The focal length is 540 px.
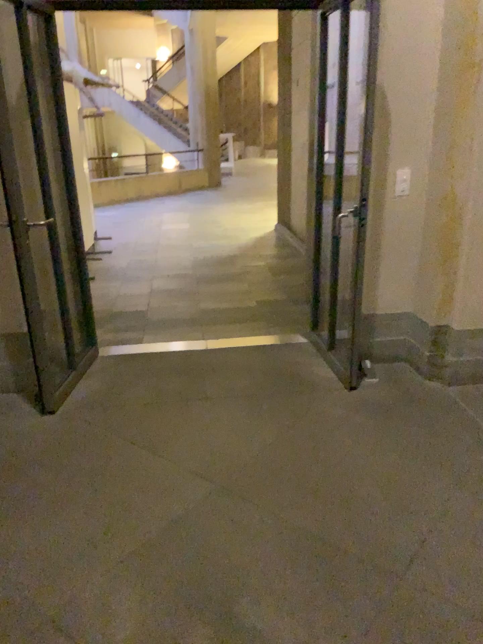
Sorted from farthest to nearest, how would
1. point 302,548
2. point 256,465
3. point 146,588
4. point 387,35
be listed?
point 387,35, point 256,465, point 302,548, point 146,588

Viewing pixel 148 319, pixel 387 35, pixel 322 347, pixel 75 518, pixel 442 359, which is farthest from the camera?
pixel 148 319

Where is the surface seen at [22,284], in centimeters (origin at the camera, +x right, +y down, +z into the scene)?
(-114, -16, 279)

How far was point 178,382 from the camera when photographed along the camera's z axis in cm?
329

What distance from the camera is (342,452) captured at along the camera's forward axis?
8.34ft

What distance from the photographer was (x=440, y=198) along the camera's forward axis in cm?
301

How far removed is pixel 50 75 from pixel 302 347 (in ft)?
7.69

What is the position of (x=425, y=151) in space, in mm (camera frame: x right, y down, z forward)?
(1061, -942, 3078)

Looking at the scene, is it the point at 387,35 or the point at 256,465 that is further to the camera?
the point at 387,35

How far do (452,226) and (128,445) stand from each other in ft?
6.90

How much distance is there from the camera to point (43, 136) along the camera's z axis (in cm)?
301

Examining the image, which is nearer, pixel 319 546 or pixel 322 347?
pixel 319 546

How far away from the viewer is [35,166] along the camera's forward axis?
279 centimetres

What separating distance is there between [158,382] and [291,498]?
1320 millimetres

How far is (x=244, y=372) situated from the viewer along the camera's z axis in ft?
11.2

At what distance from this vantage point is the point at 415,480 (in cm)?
233

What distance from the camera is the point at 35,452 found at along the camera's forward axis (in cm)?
261

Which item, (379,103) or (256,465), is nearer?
(256,465)

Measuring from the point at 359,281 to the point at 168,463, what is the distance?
1631mm

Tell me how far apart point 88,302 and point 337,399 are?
251 cm

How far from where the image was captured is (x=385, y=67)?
9.64ft

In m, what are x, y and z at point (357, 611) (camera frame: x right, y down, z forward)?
(0.38, 0.95, 1.72)

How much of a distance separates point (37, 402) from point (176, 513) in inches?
49.9
